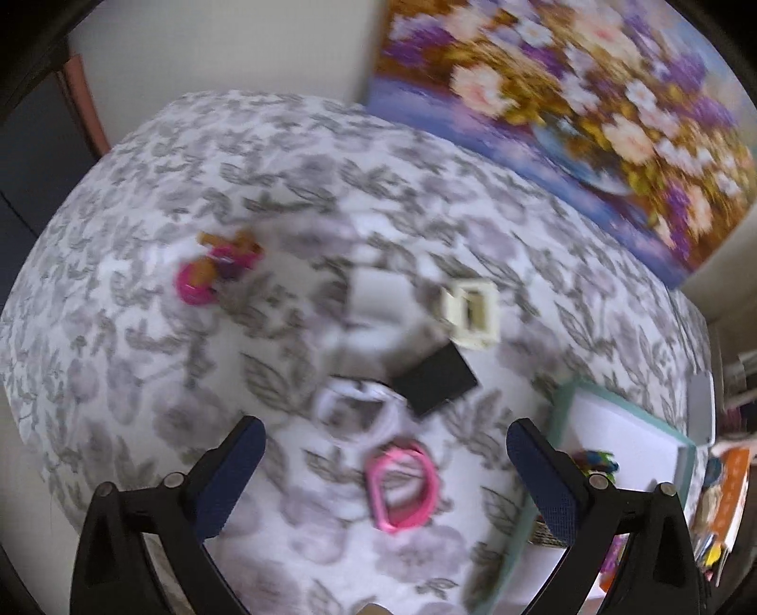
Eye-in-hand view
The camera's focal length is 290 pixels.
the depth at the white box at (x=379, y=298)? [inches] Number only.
8.3
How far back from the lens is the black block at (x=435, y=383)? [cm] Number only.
19.2
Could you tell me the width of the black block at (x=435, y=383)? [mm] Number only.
34
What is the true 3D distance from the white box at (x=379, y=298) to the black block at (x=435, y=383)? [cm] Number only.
7.3
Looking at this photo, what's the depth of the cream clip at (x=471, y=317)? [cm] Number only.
21.9
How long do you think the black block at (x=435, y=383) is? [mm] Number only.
49
